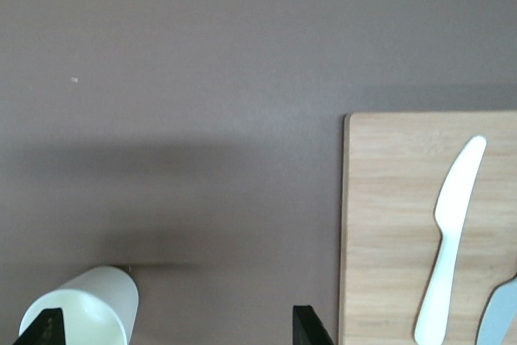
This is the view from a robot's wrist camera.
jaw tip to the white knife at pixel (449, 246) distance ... 250 millimetres.
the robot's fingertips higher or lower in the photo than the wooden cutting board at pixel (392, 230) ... Lower.
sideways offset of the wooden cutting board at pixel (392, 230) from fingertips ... Right: 164 millimetres.
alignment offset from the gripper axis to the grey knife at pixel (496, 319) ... Right: 247 millimetres, down: 75 millimetres.
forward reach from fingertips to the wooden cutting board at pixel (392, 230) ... 145 millimetres.
